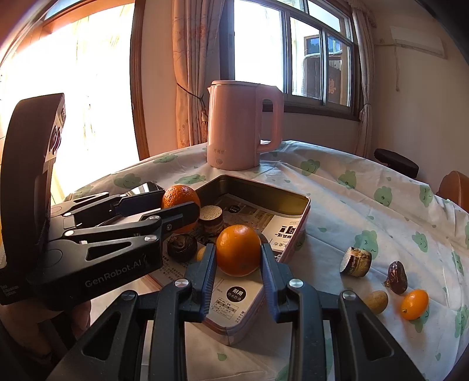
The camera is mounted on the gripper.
is the orange at (238, 243) more than 1 centimetre across
A: Yes
B: No
Answer: A: Yes
The orange at (238, 243) stays where it is. Does the pink kettle need to move up or down in the image to get there?
A: up
B: down
Answer: B: down
i need to know: does the pink kettle go farther from the camera or closer to the camera when it's moved to the orange at (238, 243)?
A: farther
B: closer
Answer: B: closer
